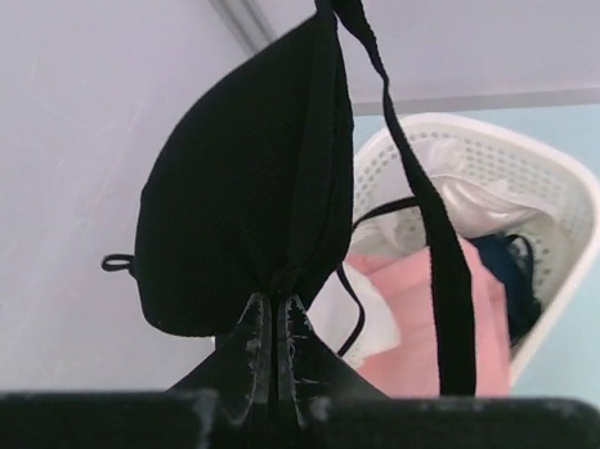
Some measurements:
<question>Work out how far point (498, 187) is from the camera's viewpoint. (Unit: mm)</question>
<answer>Approximately 459 millimetres.</answer>
<question>Say the depth of the white cloth at pixel (484, 206). (Unit: mm)</question>
<answer>That's 434 millimetres.</answer>
<question>Locate a white basket with one point.</question>
<answer>(568, 206)</answer>
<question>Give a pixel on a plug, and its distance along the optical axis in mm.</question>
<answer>I can't spot any plug.</answer>
